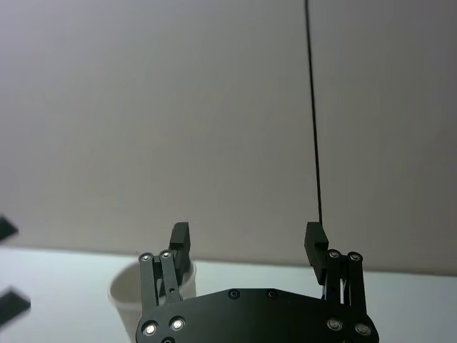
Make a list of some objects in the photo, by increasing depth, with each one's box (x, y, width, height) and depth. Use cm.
black plastic part: [169, 222, 22, 63]; 13.9 cm
black plastic part: [304, 222, 24, 63]; 14.1 cm
black plastic part: [0, 217, 19, 25]; 21.9 cm
white cup: [109, 262, 87, 80]; 29.9 cm

